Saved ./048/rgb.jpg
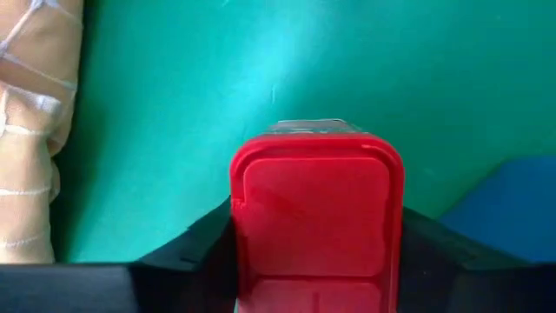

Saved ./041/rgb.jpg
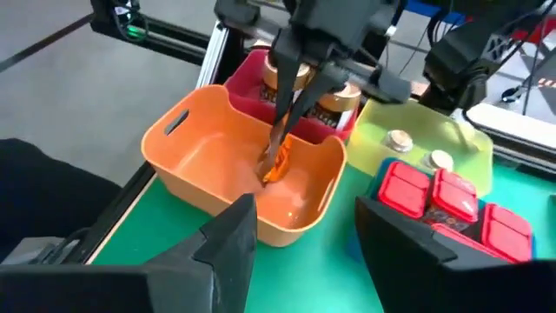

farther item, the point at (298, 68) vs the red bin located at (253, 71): the red bin located at (253, 71)
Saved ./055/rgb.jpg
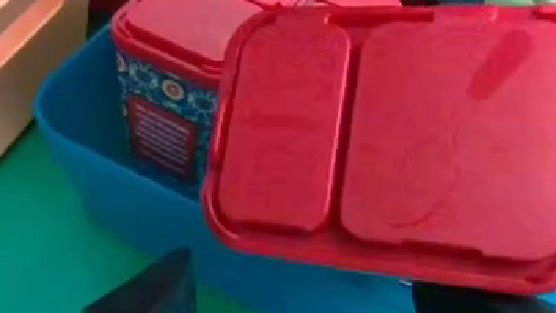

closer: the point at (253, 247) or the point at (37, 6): the point at (253, 247)
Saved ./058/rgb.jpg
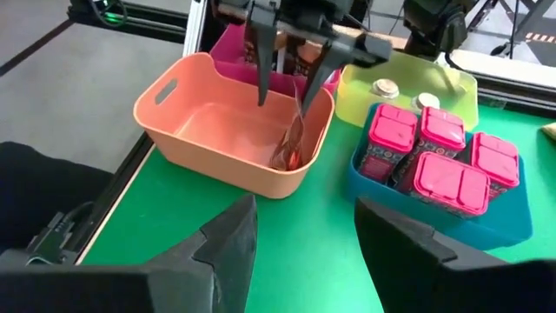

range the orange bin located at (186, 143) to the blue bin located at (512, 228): 34.2 cm
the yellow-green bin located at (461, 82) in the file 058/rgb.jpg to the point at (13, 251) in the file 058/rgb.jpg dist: 56.6 cm
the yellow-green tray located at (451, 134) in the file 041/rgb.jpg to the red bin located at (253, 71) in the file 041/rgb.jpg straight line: 32.3 cm
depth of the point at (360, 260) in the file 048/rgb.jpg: 7.7 cm
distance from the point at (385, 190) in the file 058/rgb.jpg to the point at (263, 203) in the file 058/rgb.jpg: 13.7 cm
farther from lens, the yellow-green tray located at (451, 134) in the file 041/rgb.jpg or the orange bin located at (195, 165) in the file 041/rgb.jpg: the yellow-green tray
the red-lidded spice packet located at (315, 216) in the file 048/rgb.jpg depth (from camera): 7.6 cm
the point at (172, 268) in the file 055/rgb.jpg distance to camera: 9.2 cm
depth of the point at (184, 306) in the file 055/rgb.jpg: 8.5 cm
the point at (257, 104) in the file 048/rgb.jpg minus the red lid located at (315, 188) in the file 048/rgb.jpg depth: 7.7 cm
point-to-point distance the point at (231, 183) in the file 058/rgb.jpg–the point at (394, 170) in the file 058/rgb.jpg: 19.5 cm
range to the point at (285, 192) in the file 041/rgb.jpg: 36.4 cm
